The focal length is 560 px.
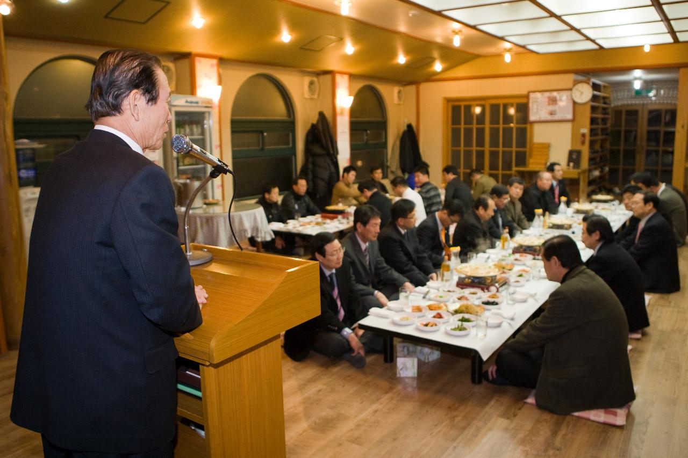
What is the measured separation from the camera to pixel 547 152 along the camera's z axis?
11148mm

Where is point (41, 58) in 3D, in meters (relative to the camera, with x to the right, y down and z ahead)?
(-3.30, -1.86, 6.12)

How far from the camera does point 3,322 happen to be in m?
4.59

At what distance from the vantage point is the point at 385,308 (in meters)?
4.10

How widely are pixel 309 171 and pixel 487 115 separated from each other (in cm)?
444

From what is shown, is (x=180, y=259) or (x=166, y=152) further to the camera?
(x=166, y=152)

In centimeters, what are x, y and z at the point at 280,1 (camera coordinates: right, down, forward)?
(-73, -262, 646)

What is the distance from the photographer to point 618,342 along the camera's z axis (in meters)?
3.31

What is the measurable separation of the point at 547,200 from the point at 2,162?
21.3 feet

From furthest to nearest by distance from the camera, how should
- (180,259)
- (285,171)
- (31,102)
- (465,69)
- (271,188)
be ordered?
(465,69) → (285,171) → (271,188) → (31,102) → (180,259)

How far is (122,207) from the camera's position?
136 centimetres

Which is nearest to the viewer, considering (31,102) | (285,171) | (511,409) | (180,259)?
(180,259)

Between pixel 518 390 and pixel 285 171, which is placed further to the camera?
pixel 285 171

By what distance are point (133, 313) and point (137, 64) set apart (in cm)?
65

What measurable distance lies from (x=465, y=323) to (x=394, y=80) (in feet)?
30.4

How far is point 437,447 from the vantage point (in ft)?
10.2

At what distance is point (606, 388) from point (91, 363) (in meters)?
3.01

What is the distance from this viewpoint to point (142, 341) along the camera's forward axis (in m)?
1.48

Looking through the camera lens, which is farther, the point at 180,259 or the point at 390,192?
the point at 390,192

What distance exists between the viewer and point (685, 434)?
3219 millimetres

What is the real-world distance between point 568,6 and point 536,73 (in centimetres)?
465

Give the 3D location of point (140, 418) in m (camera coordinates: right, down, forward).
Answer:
(-0.54, 0.51, 1.50)

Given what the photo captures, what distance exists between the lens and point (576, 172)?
10562mm
